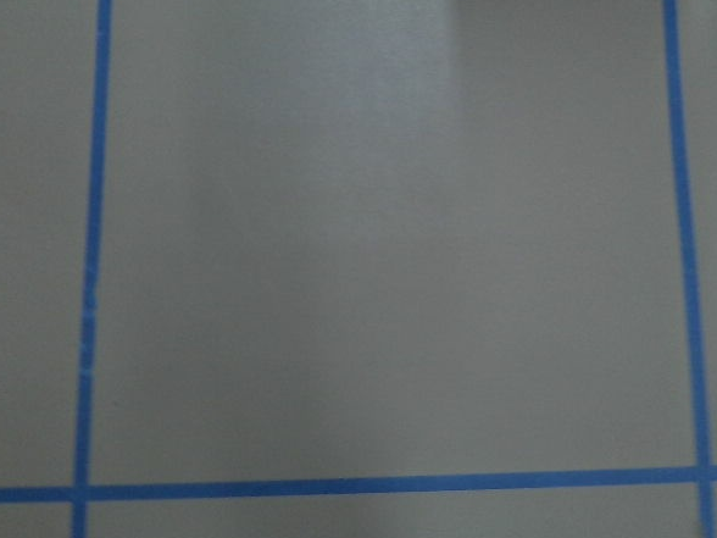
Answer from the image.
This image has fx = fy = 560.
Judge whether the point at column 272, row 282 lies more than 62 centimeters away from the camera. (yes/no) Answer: no
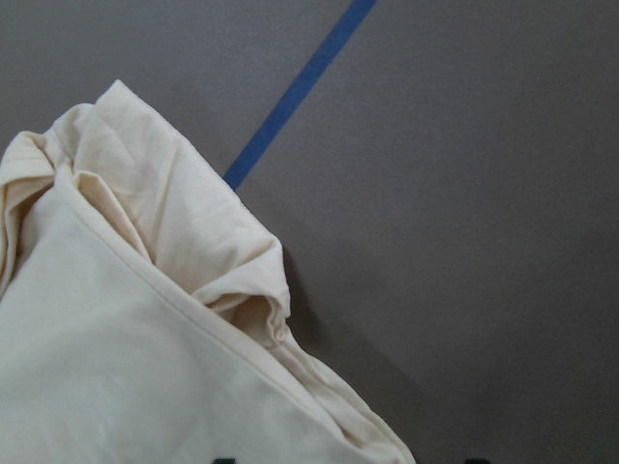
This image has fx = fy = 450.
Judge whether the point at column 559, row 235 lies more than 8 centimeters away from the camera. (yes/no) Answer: yes
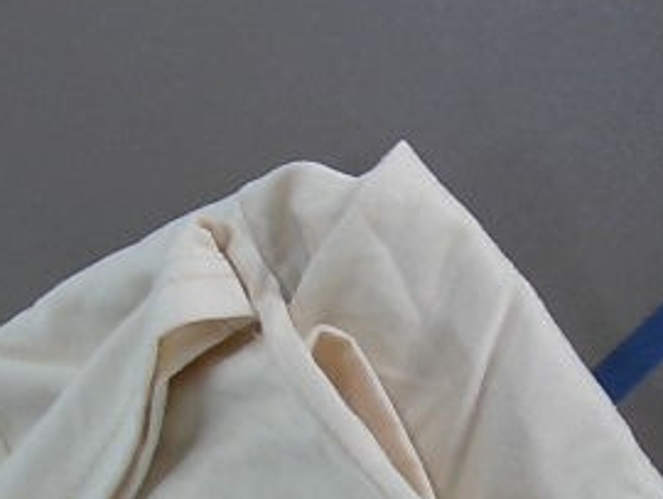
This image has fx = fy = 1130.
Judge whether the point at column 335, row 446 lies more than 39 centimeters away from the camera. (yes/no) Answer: no
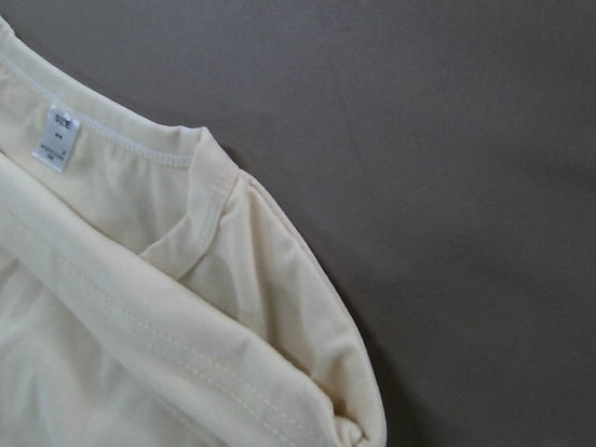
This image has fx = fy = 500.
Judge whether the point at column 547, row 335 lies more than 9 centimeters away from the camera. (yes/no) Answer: yes
